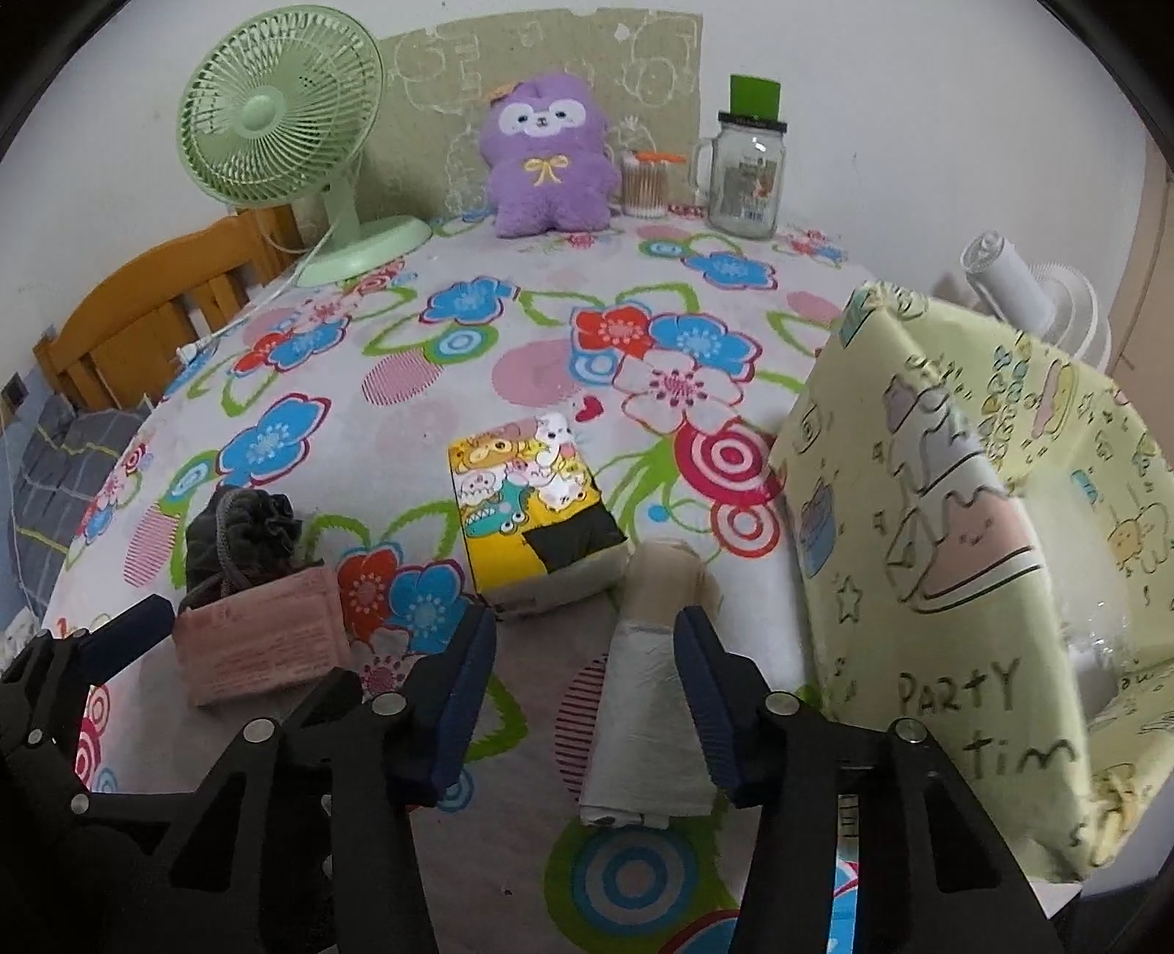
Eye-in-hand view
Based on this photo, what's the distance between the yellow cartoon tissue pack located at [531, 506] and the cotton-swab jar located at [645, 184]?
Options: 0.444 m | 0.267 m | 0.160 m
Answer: 0.444 m
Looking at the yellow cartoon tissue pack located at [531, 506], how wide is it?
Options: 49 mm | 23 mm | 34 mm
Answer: 49 mm
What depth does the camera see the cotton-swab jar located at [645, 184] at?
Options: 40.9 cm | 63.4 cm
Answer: 40.9 cm
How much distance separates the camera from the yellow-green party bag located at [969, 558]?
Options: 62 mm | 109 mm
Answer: 62 mm
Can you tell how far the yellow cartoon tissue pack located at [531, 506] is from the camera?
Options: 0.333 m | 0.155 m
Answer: 0.155 m
